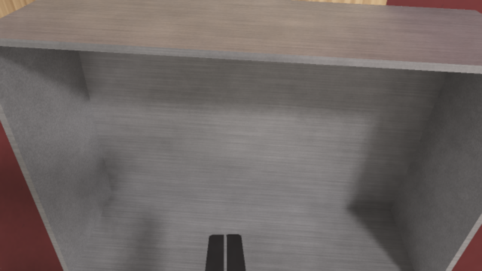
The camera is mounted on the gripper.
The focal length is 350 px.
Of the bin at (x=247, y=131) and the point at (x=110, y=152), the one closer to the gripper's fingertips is the bin at (x=247, y=131).
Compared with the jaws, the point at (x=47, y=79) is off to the left.
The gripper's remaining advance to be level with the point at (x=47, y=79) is 0.078 meters.
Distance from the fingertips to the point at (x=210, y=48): 0.066 meters.
